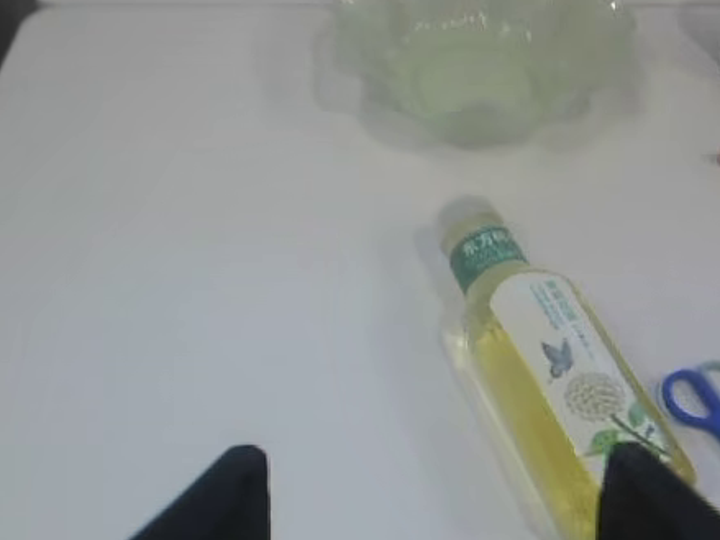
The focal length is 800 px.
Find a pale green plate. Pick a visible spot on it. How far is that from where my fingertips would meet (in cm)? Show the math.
Where the fingertips would meet: at (434, 500), depth ≈ 12.0 cm
Pale green plate: at (481, 38), depth ≈ 63.0 cm
Ahead = object depth - fingertip depth = 63.0 - 12.0 = 51.0 cm
Right of the fingertips ≈ 4.6 cm
Down from the fingertips ≈ -22.6 cm
Straight-line distance = √(ahead² + right² + down²) = √(51.0² + 4.6² + (-22.6)²) = 56.0 cm
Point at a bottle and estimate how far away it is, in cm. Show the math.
Position in the image: (561, 388)
Edge pixels: (489, 396), (604, 328)
Apparent size = √((604 - 489)² + (396 - 328)²) = 134 px
Physical size ≈ 6.7 cm
Depth = focal length · physical size / apparent size = 800 · 6.7 / 134 = 40.0 cm
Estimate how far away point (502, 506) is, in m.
0.40
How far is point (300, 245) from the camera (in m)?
0.50
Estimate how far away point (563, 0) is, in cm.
60.9
